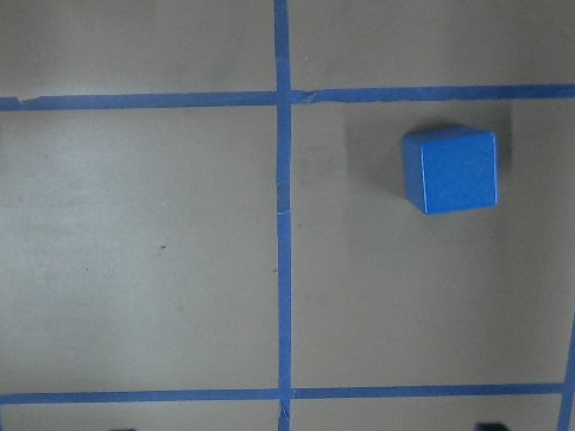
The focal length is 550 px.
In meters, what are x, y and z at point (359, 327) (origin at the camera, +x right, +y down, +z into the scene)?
(0.058, 0.090, 0.447)

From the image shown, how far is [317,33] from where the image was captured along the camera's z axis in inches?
15.49

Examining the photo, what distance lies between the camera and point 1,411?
450 mm

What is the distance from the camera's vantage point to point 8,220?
0.413m

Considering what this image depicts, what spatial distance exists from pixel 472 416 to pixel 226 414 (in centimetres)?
20.9

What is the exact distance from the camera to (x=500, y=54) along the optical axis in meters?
0.403

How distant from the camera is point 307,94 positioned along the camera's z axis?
1.320 ft

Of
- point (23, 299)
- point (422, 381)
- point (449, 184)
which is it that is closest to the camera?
point (449, 184)

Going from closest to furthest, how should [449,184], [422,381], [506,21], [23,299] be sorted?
[449,184] < [506,21] < [23,299] < [422,381]

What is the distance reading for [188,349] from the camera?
0.445m

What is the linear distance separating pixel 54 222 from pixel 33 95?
0.094 metres

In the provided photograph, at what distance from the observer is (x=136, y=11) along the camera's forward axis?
384 millimetres

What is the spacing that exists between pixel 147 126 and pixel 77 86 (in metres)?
0.056

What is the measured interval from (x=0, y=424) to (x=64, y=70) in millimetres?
301

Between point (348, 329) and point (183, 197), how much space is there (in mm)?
169

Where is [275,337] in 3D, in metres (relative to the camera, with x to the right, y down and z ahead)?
(-0.010, 0.100, 0.446)

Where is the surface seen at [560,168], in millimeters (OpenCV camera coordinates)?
(203, -35, 424)

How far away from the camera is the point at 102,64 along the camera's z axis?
15.38 inches

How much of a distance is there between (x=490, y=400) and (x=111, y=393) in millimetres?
319

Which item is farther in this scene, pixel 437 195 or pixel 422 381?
pixel 422 381

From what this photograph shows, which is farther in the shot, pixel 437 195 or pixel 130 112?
pixel 130 112

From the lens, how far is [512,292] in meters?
0.446

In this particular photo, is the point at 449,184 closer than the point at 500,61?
Yes
